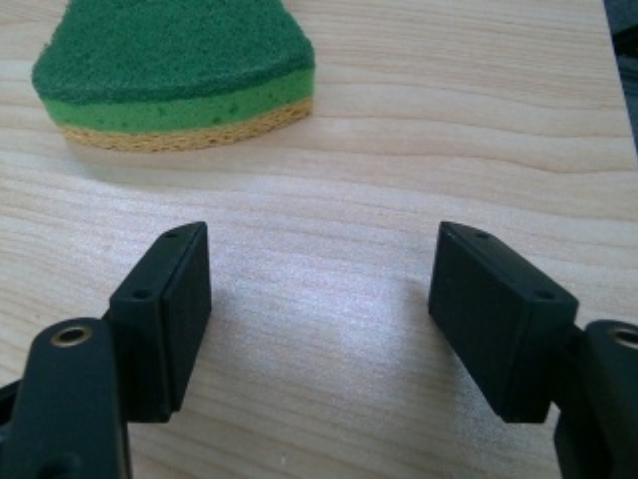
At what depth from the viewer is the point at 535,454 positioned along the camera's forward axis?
0.325 feet

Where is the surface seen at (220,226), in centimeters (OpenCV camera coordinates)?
(-2.8, -0.4, 12.2)

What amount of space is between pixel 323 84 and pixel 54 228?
0.098 meters

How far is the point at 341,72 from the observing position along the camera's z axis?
6.08 inches

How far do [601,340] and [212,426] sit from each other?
0.254 feet

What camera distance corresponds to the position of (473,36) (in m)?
0.168

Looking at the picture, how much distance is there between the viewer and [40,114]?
5.36 inches

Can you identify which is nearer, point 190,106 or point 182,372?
point 182,372

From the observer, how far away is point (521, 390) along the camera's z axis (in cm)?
7.3

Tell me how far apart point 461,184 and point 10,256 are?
131mm

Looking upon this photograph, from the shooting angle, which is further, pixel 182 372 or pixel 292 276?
pixel 292 276

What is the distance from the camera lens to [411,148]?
140 mm

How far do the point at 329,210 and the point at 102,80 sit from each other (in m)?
0.071

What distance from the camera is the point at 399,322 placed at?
4.44 inches

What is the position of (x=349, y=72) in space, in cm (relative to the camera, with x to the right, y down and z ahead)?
(1.1, -5.9, 15.5)

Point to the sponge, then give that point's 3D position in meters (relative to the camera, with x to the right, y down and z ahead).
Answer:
(174, 68), at (-0.039, -0.046, 0.113)

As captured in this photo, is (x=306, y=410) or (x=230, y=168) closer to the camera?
(x=306, y=410)

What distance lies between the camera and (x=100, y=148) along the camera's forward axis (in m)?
0.131
